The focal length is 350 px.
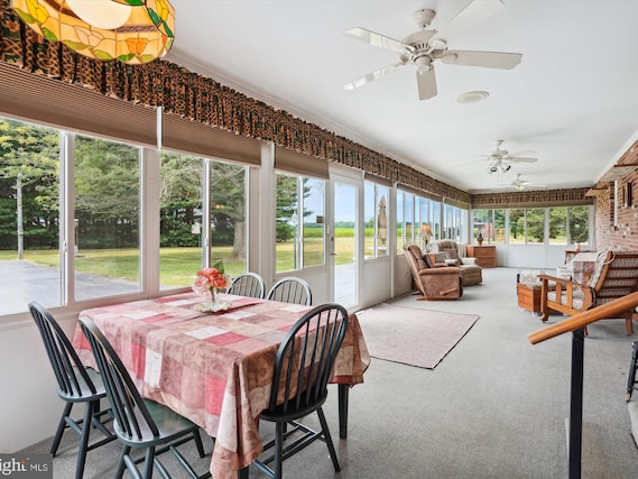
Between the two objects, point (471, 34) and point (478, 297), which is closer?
point (471, 34)

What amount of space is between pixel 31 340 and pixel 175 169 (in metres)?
1.49

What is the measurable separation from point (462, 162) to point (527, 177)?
3.44 m

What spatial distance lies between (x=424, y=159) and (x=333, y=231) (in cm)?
301

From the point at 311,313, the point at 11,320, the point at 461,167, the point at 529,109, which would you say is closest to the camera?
the point at 311,313

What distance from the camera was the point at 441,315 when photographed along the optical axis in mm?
4997

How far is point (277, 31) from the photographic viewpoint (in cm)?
238

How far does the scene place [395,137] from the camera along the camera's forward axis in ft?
16.6

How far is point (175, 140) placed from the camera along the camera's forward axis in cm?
273

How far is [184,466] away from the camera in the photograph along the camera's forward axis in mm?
1700

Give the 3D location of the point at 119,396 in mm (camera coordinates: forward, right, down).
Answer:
(1455, -804, 634)

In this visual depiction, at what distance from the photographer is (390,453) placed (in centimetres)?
196

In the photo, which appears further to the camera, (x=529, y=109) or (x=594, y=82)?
(x=529, y=109)

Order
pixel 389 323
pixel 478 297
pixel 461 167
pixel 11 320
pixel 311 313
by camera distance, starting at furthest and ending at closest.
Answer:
pixel 461 167 → pixel 478 297 → pixel 389 323 → pixel 11 320 → pixel 311 313

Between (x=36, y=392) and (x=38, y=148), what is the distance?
1.46 meters

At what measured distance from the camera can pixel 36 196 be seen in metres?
2.23

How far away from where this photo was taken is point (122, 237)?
2.62 meters

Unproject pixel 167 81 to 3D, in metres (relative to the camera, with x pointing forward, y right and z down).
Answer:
(2.55, -1.07, -1.13)

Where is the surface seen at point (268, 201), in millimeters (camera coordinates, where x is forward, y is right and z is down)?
(3624, -512, -392)

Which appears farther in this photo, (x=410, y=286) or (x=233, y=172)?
(x=410, y=286)

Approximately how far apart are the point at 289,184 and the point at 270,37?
175 centimetres

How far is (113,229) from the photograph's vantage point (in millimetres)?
2569

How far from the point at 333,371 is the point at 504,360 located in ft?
7.20
